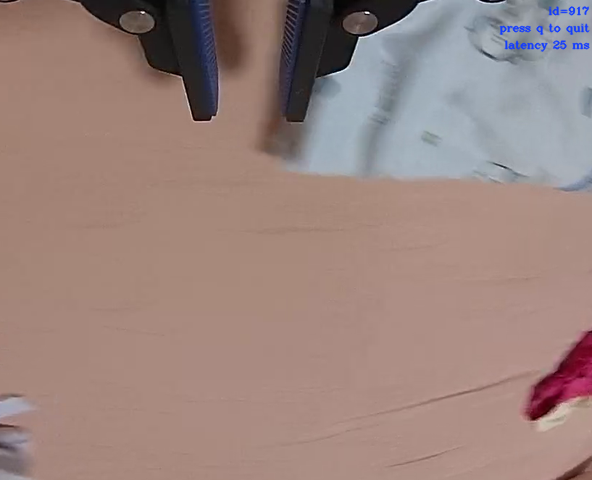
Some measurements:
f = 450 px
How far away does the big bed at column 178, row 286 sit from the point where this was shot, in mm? 202 millimetres
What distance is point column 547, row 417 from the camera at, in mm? 507 millimetres
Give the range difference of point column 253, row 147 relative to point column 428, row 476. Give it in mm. -271 millimetres
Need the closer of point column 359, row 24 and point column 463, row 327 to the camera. point column 359, row 24
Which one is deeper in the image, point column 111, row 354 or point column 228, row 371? point column 228, row 371
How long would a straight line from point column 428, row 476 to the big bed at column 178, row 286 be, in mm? 414 millimetres
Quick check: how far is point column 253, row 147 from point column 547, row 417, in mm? 566 millimetres
